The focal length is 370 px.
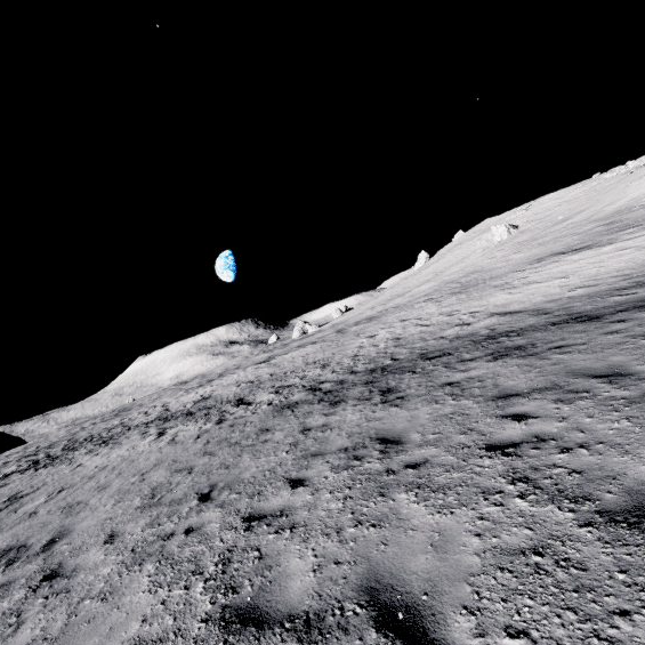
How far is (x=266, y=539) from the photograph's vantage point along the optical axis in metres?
5.32

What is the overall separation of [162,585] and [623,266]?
67.6 ft

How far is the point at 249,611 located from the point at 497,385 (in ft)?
21.2

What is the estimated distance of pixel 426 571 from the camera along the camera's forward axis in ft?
11.8

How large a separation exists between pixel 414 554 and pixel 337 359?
19016mm

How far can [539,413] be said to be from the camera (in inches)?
236

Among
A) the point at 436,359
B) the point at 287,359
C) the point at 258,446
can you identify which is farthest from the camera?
the point at 287,359

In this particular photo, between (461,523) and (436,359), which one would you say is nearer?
(461,523)

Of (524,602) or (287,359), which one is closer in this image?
(524,602)

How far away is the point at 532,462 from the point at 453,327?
562 inches

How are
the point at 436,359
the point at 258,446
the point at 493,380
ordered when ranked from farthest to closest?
the point at 436,359 → the point at 258,446 → the point at 493,380

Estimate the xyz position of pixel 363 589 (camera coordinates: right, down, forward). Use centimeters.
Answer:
(42, 270, 368)

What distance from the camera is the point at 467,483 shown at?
4.81 metres

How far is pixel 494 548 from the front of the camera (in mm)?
3556

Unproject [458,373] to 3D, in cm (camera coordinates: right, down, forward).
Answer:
(382, 145, 1012)

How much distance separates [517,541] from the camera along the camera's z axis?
3.53m

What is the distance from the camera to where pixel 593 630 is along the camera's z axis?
2509 millimetres

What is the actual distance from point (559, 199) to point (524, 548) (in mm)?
61038

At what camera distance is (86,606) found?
5.35m

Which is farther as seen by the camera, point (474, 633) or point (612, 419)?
point (612, 419)

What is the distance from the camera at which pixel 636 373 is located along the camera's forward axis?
240 inches

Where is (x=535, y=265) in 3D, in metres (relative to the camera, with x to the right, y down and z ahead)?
(15.76, -4.18, 26.43)

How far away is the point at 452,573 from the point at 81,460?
908 inches
